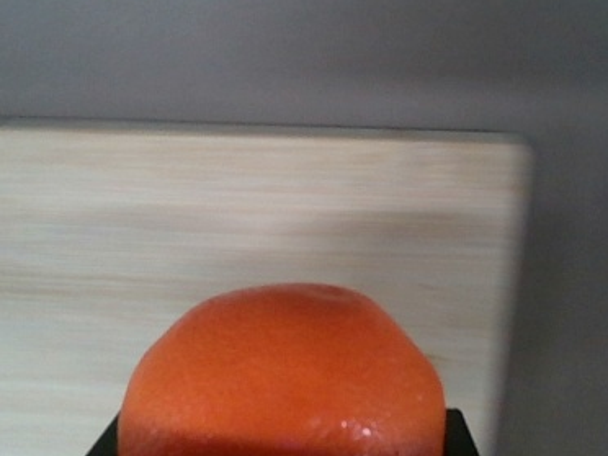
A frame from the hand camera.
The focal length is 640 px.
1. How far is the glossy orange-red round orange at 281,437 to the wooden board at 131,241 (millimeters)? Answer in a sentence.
The distance separating the glossy orange-red round orange at 281,437 and the wooden board at 131,241 is roughly 140 millimeters.
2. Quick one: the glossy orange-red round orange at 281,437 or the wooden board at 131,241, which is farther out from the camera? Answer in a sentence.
Comparing the wooden board at 131,241 with the glossy orange-red round orange at 281,437, the object at greater depth is the wooden board.
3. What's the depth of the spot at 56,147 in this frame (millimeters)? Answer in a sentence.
The photo places the spot at 56,147 at a depth of 227 millimeters.
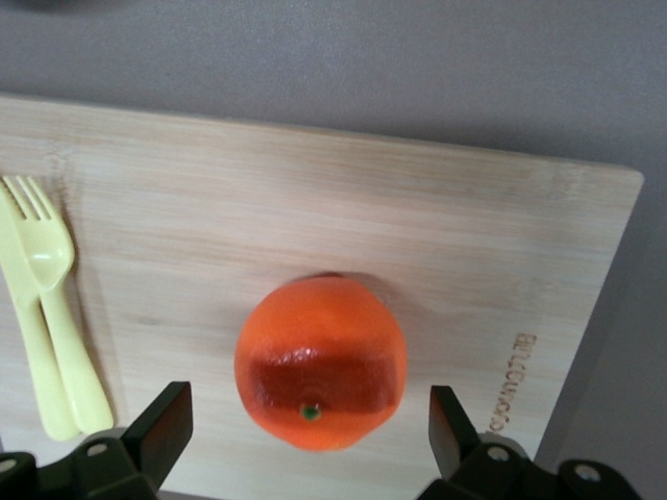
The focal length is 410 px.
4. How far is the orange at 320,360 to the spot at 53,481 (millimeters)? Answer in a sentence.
The distance separating the orange at 320,360 and the spot at 53,481 is roughly 87 millimeters.
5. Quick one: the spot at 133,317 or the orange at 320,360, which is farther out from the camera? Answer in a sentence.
Comparing the orange at 320,360 with the spot at 133,317, the object at greater depth is the spot at 133,317.
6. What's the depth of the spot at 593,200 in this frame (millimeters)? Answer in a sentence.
The photo places the spot at 593,200 at a depth of 176 millimeters.
